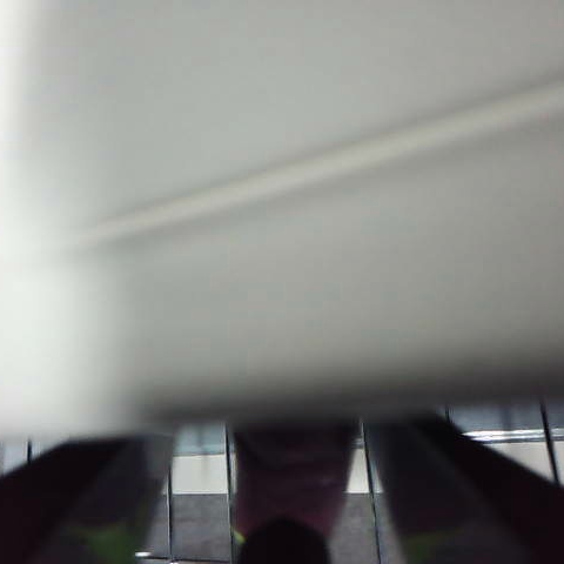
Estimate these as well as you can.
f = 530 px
the depth at the purple eggplant @ x=290, y=487?
1) 8.5 cm 2) 14.2 cm
1
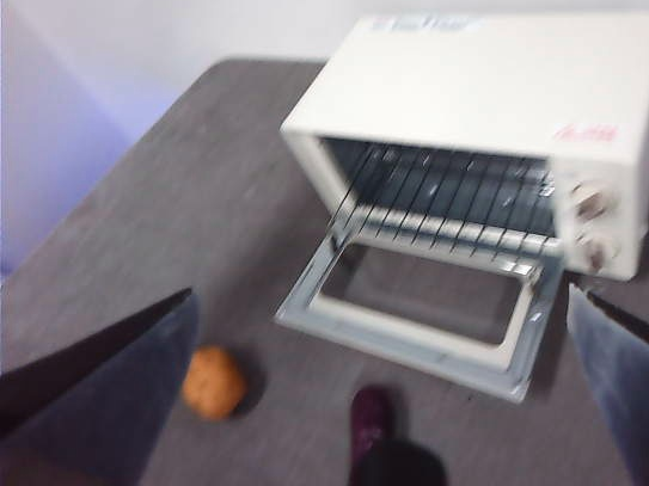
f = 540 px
the depth at the eggplant @ x=371, y=412?
1) 33.2 cm 2) 82.0 cm 3) 52.1 cm 4) 21.1 cm
3
